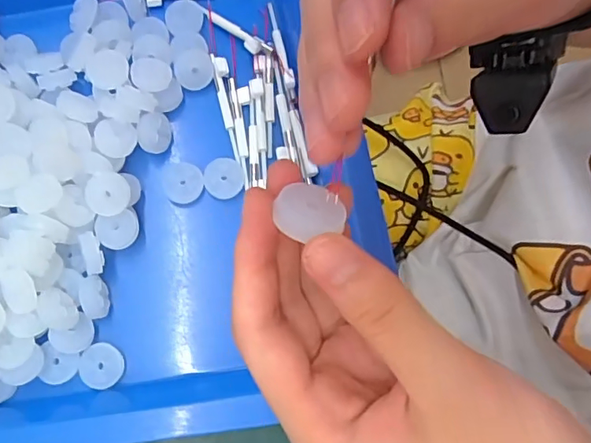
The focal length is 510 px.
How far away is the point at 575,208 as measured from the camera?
377 mm

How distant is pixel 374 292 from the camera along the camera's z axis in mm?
141

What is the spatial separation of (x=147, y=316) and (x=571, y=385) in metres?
0.29

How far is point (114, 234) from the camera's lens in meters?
0.24

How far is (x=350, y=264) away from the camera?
0.465 ft

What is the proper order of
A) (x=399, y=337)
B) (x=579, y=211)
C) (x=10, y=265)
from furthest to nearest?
(x=579, y=211)
(x=10, y=265)
(x=399, y=337)

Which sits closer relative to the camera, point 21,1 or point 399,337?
point 399,337

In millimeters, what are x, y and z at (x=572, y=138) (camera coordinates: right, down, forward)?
(182, -55, 381)

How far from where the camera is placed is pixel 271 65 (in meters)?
0.28

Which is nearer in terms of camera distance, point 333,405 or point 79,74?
point 333,405

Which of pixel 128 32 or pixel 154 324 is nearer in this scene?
pixel 154 324

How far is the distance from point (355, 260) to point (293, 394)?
0.04 m

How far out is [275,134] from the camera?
0.887ft

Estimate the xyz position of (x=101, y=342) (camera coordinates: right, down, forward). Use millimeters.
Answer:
(-94, 59, 232)

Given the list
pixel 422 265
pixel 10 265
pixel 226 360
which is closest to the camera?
pixel 10 265

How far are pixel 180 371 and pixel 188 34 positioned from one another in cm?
17.9

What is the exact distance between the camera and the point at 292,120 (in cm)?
27.3

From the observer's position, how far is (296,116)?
10.74 inches

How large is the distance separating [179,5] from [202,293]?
16.2cm

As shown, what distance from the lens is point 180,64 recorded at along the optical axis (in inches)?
10.51

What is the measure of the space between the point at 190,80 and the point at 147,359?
0.15 meters

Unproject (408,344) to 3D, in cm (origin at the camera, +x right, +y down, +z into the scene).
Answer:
(2.8, 3.2, 13.9)

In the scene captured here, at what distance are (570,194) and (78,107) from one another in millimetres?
325
